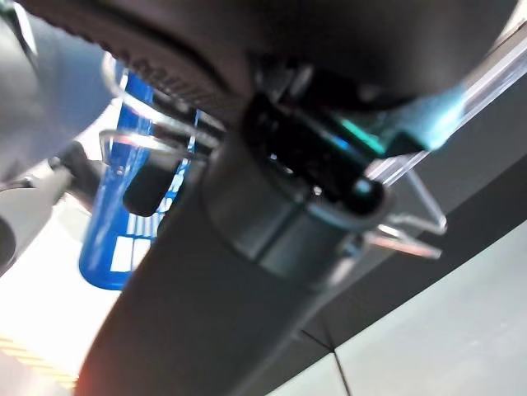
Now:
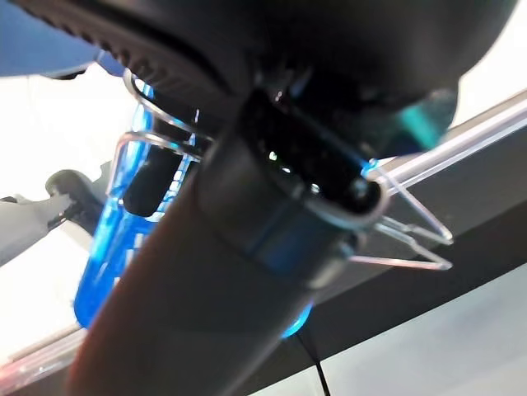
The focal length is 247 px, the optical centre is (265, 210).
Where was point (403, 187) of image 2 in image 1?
hidden
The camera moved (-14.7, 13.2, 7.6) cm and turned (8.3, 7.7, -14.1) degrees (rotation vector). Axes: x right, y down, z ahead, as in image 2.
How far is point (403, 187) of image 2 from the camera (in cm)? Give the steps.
Same point in image 1: hidden, so can't triangulate
Estimated depth ≈ 38.9 cm
